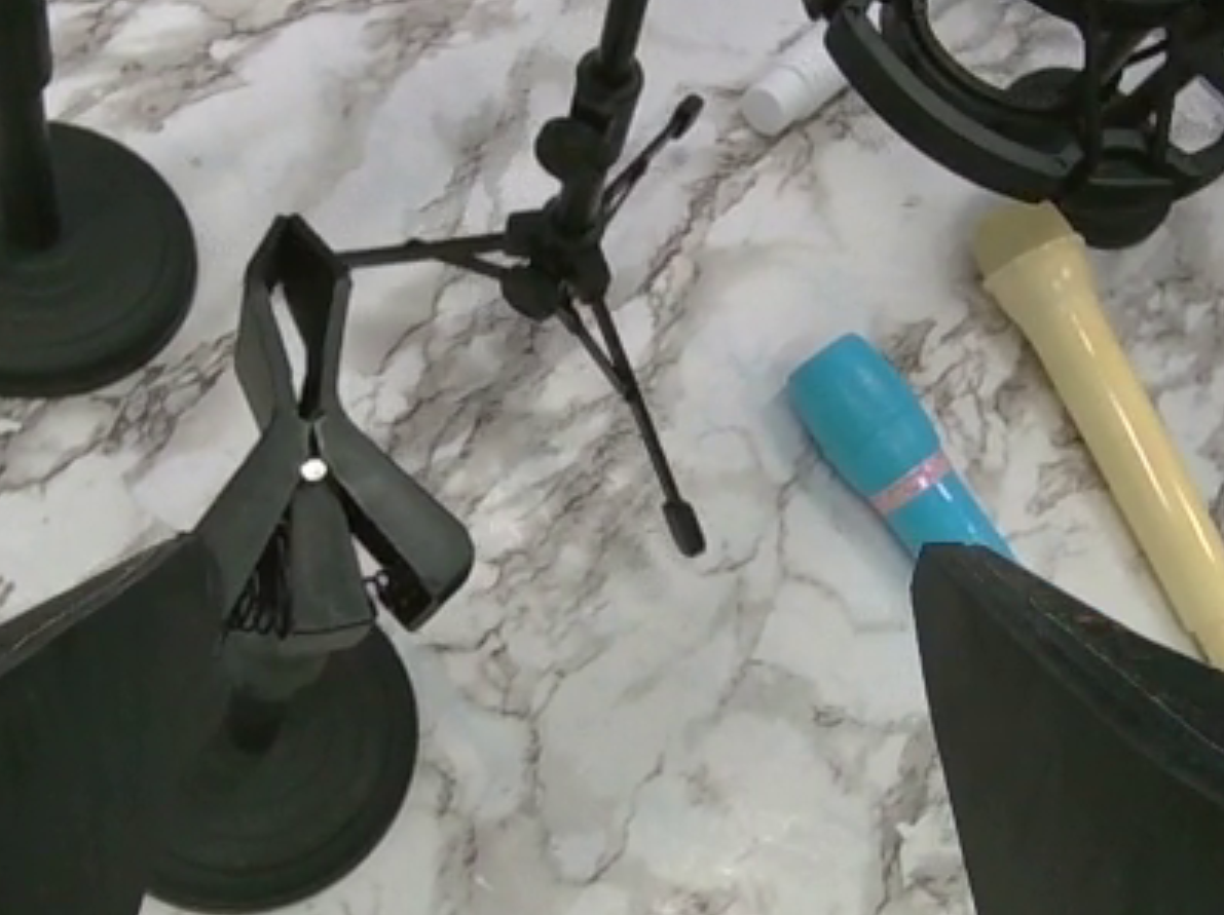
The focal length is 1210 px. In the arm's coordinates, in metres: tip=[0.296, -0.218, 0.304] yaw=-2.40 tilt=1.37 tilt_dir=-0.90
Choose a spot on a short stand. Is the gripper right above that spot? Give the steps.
Short stand: at (32, 257)
Where the gripper would land: (324, 872)
Gap right in the image ≈ -0.125 m
Gap up in the image ≈ 0.198 m
Image right, in the arm's axes = (cos(yaw), sin(yaw)) = (cos(-2.40), sin(-2.40)) = (-0.737, -0.675)
Image up, in the arm's axes = (-sin(yaw), cos(yaw)) = (0.675, -0.737)
Move = gap right × image right + gap up × image up = -0.125 × (-0.737, -0.675) + 0.198 × (0.675, -0.737) = (0.226, -0.062) m
Target = tip + move = (0.296, -0.218) + (0.226, -0.062) = (0.522, -0.280) m
Length of the move = √(0.226² + (-0.062)²) = 0.234 m
Lined up (within 0.02 m)? 0.234 ≥ 0.02, so no
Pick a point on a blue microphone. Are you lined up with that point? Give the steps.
Blue microphone: at (867, 423)
Where the gripper would land: (324, 872)
Gap right in the image ≈ 0.193 m
Gap up in the image ≈ 0.176 m
Image right, in the arm's axes = (cos(yaw), sin(yaw)) = (cos(-2.40), sin(-2.40)) = (-0.737, -0.675)
Image up, in the arm's axes = (-sin(yaw), cos(yaw)) = (0.675, -0.737)
Move = gap right × image right + gap up × image up = 0.193 × (-0.737, -0.675) + 0.176 × (0.675, -0.737) = (-0.023, -0.260) m
Target = tip + move = (0.296, -0.218) + (-0.023, -0.260) = (0.273, -0.478) m
Length of the move = √((-0.023)² + (-0.260)²) = 0.261 m
Lined up (within 0.02 m)? 0.261 ≥ 0.02, so no
